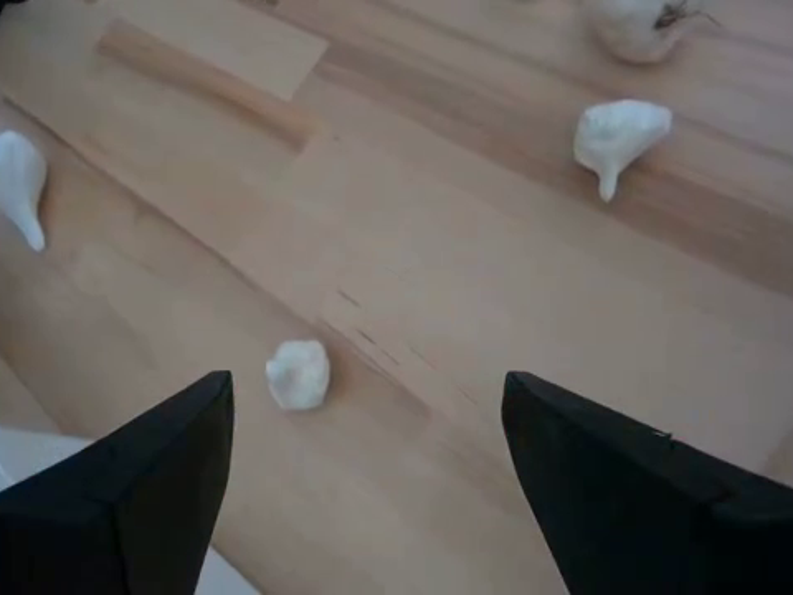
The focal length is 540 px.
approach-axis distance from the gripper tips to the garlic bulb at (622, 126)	12cm
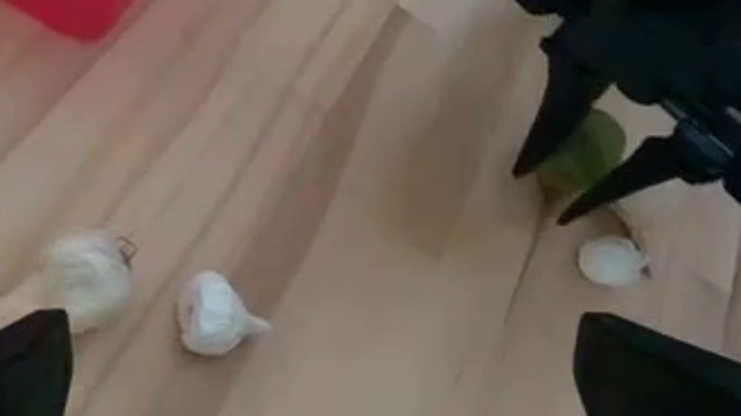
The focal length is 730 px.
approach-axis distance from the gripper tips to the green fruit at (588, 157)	31cm
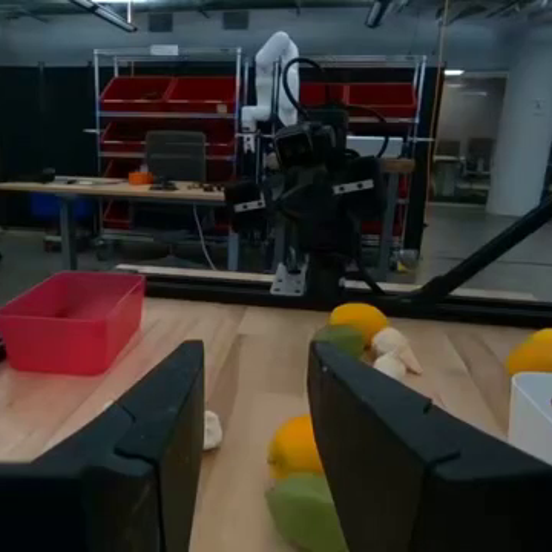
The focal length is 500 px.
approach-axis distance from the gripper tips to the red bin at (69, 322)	37cm
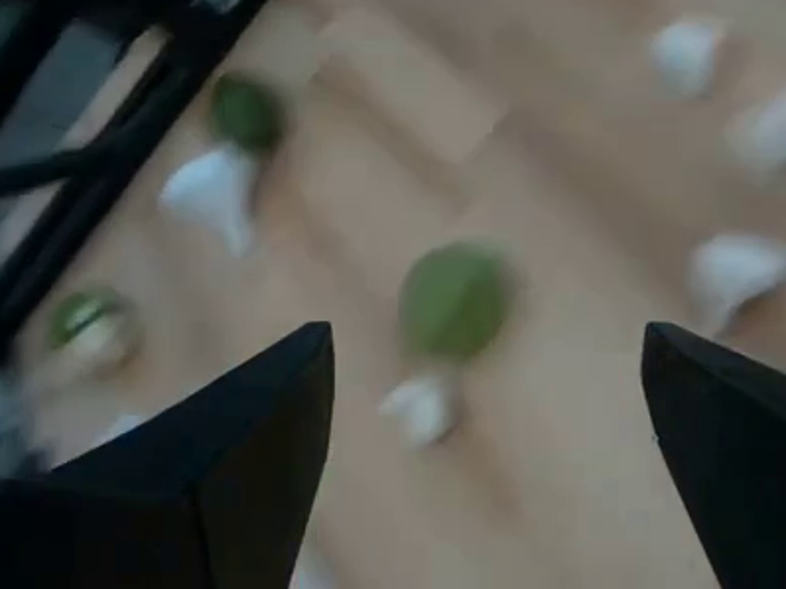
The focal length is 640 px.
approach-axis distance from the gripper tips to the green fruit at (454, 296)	18cm
